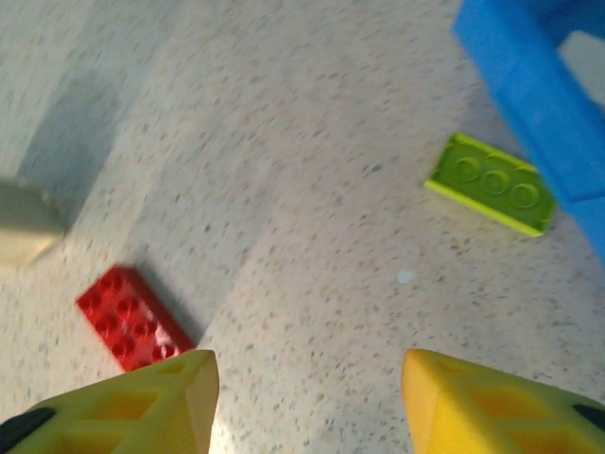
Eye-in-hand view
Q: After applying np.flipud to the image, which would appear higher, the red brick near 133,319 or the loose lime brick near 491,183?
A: the red brick
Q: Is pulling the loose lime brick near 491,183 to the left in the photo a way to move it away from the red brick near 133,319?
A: no
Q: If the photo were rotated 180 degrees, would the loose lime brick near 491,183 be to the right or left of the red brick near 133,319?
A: left
